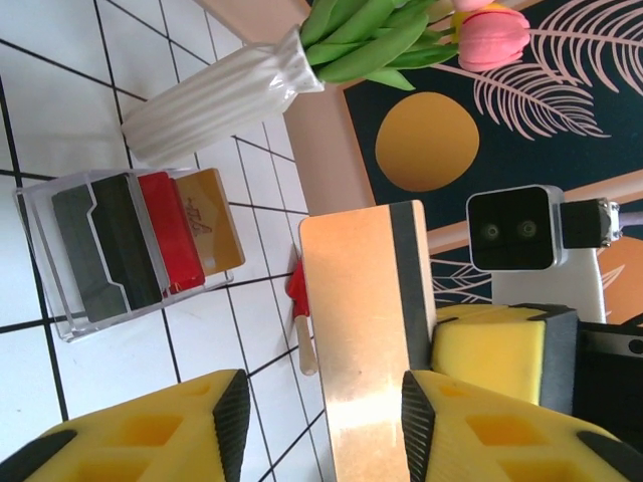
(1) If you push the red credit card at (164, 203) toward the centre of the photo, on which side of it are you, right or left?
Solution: left
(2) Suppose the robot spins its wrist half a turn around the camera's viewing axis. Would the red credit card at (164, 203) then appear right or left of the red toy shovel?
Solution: right
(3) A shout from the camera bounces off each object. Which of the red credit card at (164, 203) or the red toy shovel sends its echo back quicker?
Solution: the red credit card
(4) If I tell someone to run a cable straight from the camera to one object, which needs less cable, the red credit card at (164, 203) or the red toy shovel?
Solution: the red credit card
